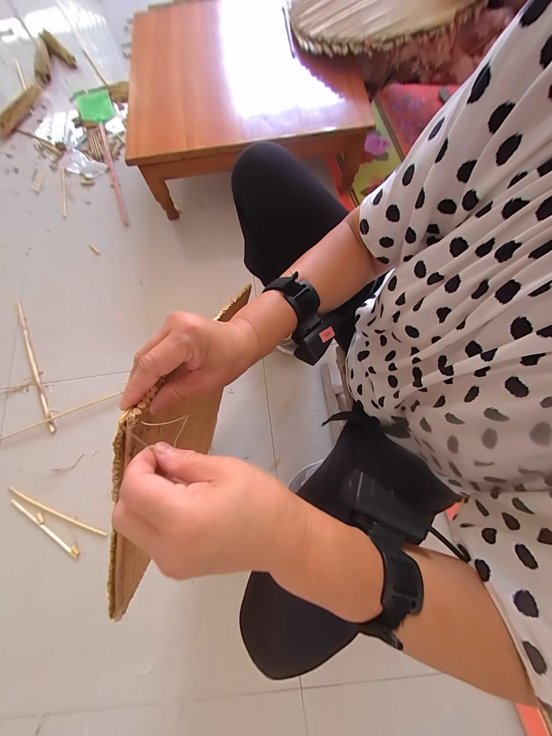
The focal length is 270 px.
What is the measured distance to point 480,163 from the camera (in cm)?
19.8

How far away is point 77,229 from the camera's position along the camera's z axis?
98.3 centimetres

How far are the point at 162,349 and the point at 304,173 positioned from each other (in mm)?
408

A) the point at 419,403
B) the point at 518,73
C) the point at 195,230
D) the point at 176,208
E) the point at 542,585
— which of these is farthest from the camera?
the point at 195,230

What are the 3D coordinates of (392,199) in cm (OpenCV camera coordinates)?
(11.6, -16.8, 27.0)

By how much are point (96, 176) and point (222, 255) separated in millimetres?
529

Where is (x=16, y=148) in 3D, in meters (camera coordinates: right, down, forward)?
(-1.019, -0.862, 1.065)

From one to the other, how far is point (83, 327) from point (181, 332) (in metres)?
0.991

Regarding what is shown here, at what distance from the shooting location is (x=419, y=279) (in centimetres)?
26.6

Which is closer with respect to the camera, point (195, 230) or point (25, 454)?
point (25, 454)

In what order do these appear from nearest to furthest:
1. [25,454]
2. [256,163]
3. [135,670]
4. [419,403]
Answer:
[419,403], [256,163], [135,670], [25,454]

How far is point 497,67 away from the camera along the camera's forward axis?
0.176 meters

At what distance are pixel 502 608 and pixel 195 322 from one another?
12.88 inches

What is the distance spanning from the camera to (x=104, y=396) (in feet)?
2.596

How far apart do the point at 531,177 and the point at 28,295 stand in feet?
4.033

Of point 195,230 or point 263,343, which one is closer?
point 263,343

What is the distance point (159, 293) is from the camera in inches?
45.54

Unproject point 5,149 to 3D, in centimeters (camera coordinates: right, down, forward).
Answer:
(-106.0, -85.9, 106.4)

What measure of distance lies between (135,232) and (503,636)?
1.293 m

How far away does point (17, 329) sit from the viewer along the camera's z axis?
2.848 ft

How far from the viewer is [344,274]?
331 millimetres

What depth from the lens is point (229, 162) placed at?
2.634ft

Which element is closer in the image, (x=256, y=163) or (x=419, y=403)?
(x=419, y=403)
